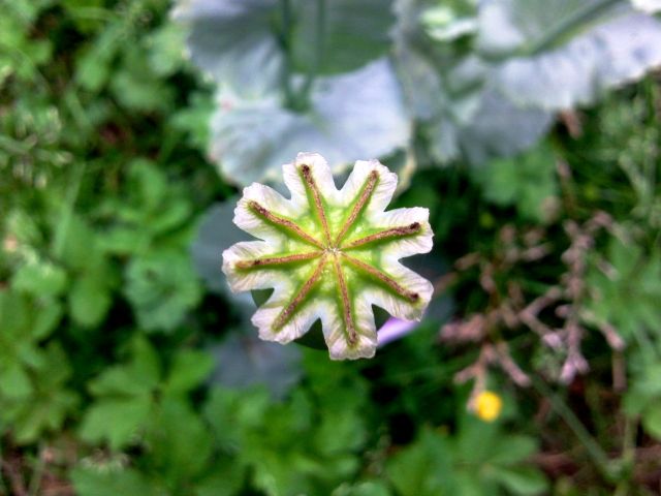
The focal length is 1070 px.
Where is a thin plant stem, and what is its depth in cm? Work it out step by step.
Pixel: (576, 429)
Opposite edges: (536, 377), (612, 477)
Span in pixels = sqrt((612 - 536)^2 + (477 - 377)^2) = 126 px
Real span ≈ 4.6 cm
Distance = focal length * real span / span in pixels = 1070 * 4.6 / 126 = 39.1 cm
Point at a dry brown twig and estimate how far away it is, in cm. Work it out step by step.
Pixel: (531, 311)
Opposite edges: (457, 379), (611, 220)
Span in pixels = sqrt((611 - 457)^2 + (379 - 220)^2) = 221 px
Real span ≈ 8.2 cm
Distance = focal length * real span / span in pixels = 1070 * 8.2 / 221 = 39.7 cm
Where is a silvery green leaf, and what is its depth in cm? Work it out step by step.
Pixel: (319, 127)
Opposite edges: (212, 148), (402, 104)
Span in pixels = sqrt((402 - 212)^2 + (148 - 104)^2) = 195 px
Real span ≈ 6.3 cm
Distance = focal length * real span / span in pixels = 1070 * 6.3 / 195 = 34.6 cm
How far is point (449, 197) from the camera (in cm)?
39.8
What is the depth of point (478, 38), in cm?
35.8
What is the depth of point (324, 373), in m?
0.34
